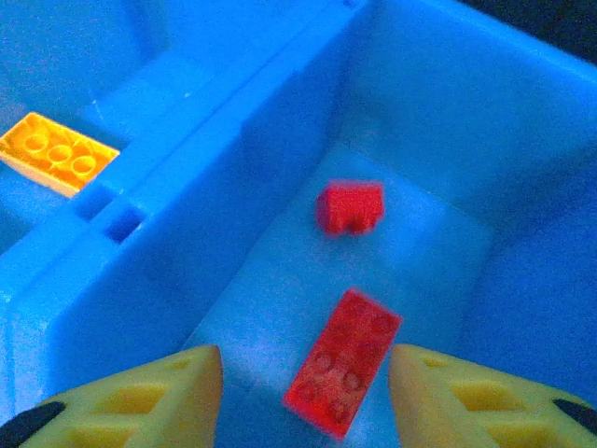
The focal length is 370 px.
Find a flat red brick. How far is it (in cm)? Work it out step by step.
Position in the image: (343, 359)
Edges: (310, 422), (379, 304)
Apparent span = √((379 − 310)² + (422 − 304)²) = 137 px
Physical span ≈ 6.5 cm
Depth = focal length × physical span ÷ apparent span = 370 × 6.5 ÷ 137 = 17.6 cm
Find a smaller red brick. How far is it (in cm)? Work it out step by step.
Position in the image: (350, 205)
Edges: (314, 208), (383, 208)
Apparent span = 383 − 314 = 69 px
Physical span ≈ 4.2 cm
Depth = focal length × physical span ÷ apparent span = 370 × 4.2 ÷ 69 = 22.5 cm
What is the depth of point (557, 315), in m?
0.142
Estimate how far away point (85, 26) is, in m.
0.216
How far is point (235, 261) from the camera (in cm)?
19.5
